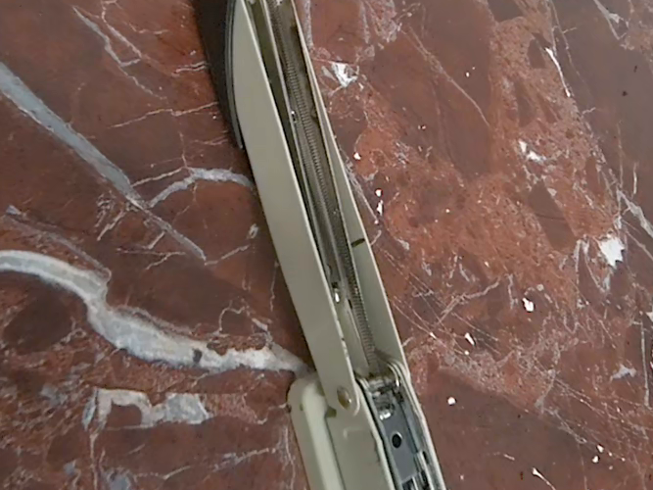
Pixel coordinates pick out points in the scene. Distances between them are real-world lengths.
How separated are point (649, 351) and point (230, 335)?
23.4cm

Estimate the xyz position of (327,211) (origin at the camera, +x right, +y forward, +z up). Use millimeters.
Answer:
(-1, 207, 11)

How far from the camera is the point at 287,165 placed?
7.94 inches

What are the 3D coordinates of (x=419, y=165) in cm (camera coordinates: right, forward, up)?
(3.7, 27.7, 3.2)

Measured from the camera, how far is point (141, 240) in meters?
0.194

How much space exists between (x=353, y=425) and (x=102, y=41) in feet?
0.441

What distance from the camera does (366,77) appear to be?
0.882 feet

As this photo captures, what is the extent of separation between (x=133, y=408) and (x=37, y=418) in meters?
0.026

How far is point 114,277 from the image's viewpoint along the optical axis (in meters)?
0.186

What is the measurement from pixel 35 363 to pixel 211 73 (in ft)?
0.343

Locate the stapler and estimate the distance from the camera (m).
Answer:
[351,371], 0.197 m

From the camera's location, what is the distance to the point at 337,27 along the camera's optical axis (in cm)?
26.5

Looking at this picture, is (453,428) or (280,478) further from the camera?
(453,428)

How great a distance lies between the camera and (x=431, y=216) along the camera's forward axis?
0.274 meters

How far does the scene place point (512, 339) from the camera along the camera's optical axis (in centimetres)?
28.6

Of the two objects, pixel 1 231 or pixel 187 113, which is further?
pixel 187 113

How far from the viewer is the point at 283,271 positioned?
8.30 inches

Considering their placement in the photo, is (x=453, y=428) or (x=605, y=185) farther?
(x=605, y=185)
